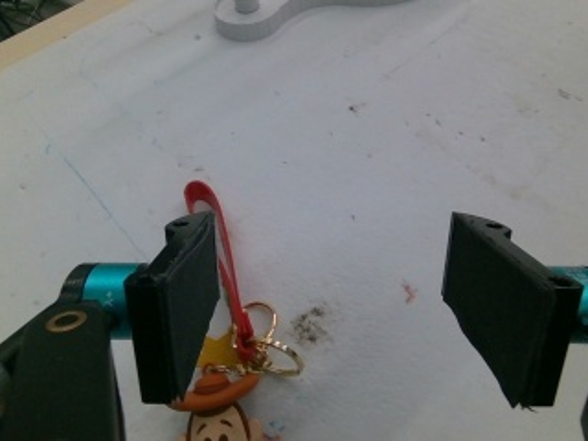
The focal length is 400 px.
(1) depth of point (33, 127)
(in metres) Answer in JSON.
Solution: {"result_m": 0.296}
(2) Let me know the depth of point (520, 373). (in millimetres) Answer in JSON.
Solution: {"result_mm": 74}
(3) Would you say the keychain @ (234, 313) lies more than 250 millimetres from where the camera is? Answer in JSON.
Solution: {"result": false}
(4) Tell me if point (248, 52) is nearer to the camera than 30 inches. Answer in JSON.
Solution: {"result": true}
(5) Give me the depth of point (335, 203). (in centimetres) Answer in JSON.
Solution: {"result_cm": 24.2}
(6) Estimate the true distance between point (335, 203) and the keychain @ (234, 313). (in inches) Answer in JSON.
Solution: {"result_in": 3.6}
